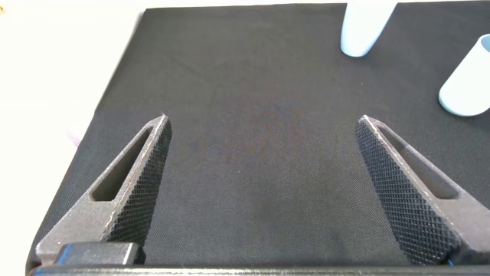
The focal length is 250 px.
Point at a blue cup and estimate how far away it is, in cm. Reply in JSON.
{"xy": [366, 27], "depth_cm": 41.9}
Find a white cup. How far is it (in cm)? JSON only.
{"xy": [468, 80], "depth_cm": 34.5}
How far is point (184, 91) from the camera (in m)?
0.451
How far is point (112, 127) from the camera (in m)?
0.400
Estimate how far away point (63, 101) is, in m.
0.441
